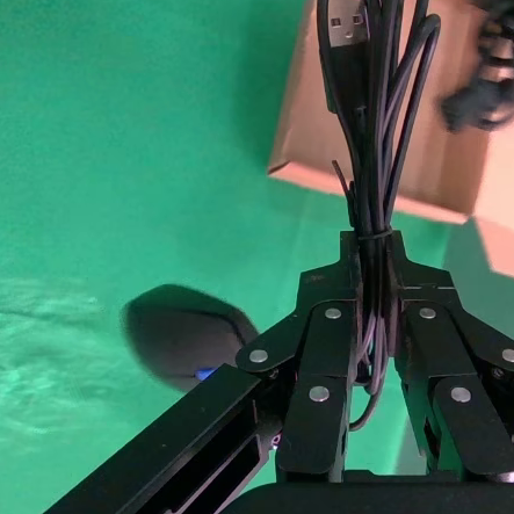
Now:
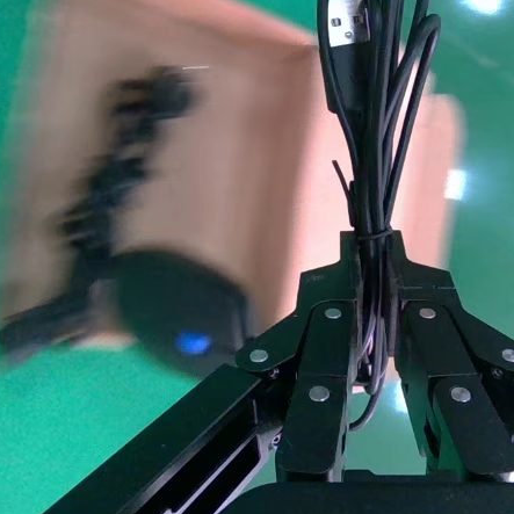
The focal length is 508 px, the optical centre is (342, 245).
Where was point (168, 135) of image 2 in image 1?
hidden
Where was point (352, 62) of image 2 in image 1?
on the gripper
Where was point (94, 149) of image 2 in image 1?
hidden
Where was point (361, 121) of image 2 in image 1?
on the gripper
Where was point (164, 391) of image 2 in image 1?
hidden
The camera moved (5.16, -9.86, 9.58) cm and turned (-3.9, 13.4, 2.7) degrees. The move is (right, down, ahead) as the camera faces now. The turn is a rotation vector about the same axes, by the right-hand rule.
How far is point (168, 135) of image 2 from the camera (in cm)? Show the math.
Match in image 1: hidden, so can't triangulate
Depth by eye ≈ 35.1 cm
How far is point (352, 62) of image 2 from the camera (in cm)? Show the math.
Match in image 1: it moves with the camera, so can't triangulate
Depth by eye ≈ 13.5 cm
